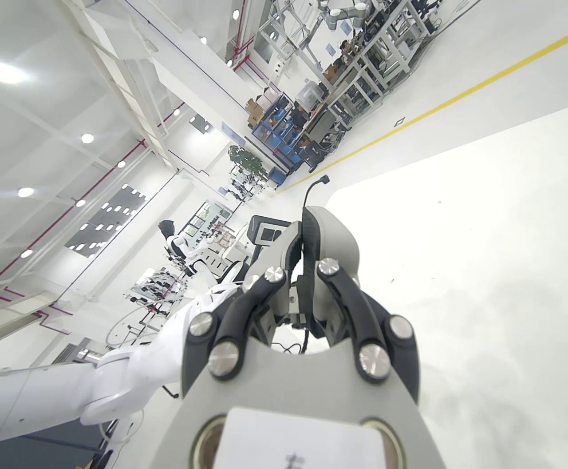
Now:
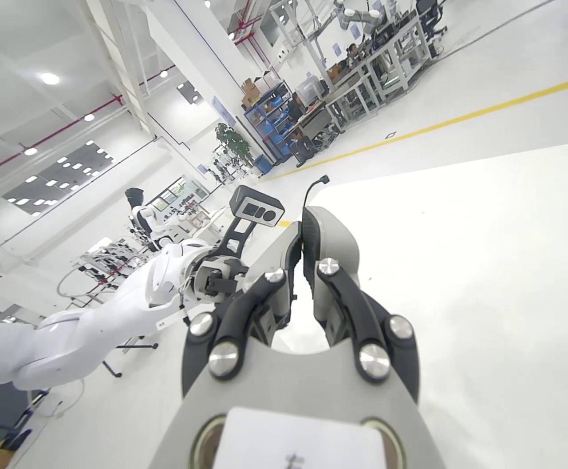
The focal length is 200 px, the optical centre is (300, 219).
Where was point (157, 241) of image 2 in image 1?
[192, 266]
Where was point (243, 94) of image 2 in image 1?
[248, 114]
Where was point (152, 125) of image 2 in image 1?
[173, 160]
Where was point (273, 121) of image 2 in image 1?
[280, 133]
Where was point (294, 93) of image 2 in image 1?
[295, 102]
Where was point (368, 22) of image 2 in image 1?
[355, 17]
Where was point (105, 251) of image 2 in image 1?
[151, 281]
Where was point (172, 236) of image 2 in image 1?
[204, 259]
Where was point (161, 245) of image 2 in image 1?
[196, 269]
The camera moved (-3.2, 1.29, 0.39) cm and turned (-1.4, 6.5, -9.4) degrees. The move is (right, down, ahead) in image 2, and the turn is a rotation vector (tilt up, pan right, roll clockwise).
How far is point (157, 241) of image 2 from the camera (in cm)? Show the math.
Same point in image 1: (192, 266)
Lens distortion: small
With the camera's turn undone = (192, 266) rotated by (1.4, -6.5, 9.4) degrees = (155, 243)
Parallax in x = 155 - 157 = -2 px, too small to triangulate
Depth ≈ 251.7 cm
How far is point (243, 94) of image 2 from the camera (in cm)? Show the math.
Same point in image 1: (248, 114)
Lens distortion: small
With the camera's turn undone = (248, 114) rotated by (1.4, -6.5, 9.4) degrees = (242, 95)
Parallax in x = 242 - 243 = -1 px, too small to triangulate
Depth ≈ 431.4 cm
